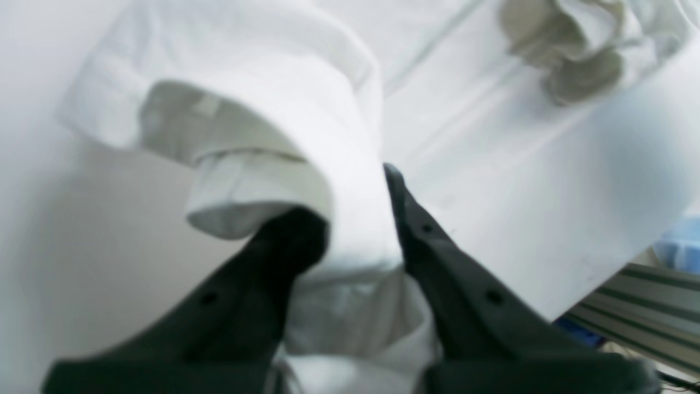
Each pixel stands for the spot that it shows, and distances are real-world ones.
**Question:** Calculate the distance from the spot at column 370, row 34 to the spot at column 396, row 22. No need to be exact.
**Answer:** 2 centimeters.

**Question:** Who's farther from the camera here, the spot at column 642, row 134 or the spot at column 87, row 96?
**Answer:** The spot at column 642, row 134.

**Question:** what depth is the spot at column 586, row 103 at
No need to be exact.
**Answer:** 23 centimeters.

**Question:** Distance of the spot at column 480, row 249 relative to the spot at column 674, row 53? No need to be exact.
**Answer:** 23 centimeters.

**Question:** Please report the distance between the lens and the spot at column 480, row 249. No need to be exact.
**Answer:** 22 centimeters.

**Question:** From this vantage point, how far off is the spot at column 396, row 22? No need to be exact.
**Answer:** 22 centimeters.

